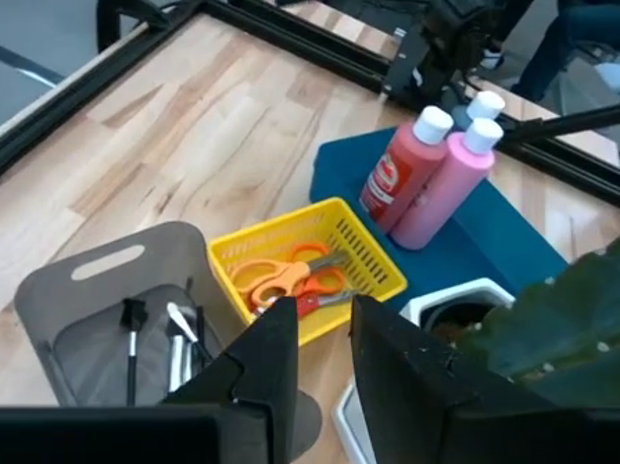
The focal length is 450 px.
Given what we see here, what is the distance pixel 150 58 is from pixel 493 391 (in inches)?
24.83

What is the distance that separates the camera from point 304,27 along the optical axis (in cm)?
71.5

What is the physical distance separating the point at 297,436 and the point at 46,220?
300 millimetres

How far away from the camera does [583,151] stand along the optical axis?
2.379 feet

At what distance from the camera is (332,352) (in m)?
0.416

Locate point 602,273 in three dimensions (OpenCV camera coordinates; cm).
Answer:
(12.9, 1.8, 20.3)

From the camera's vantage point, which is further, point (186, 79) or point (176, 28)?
point (176, 28)

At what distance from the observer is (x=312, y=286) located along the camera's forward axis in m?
0.426

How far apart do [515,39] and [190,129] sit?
2.877m

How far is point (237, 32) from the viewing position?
0.686 metres

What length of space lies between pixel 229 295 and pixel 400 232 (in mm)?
220

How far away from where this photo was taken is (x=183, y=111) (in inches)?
21.52

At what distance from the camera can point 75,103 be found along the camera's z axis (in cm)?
49.3

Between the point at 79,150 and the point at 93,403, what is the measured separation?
0.269 m

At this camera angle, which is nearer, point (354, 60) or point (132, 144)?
point (132, 144)

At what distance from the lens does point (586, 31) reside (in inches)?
75.45

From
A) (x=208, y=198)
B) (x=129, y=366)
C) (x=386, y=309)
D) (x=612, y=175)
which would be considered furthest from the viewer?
(x=612, y=175)

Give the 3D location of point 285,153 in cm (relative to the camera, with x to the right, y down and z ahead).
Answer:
(-3.2, -9.7, 55.6)

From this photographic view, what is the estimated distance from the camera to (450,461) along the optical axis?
2.26 inches

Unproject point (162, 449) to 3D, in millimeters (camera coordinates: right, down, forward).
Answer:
(-12, 17, 35)

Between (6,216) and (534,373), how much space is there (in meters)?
0.434

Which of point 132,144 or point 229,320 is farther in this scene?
point 132,144

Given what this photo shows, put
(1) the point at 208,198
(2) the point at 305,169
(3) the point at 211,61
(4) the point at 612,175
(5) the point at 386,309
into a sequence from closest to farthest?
(5) the point at 386,309 < (1) the point at 208,198 < (2) the point at 305,169 < (3) the point at 211,61 < (4) the point at 612,175
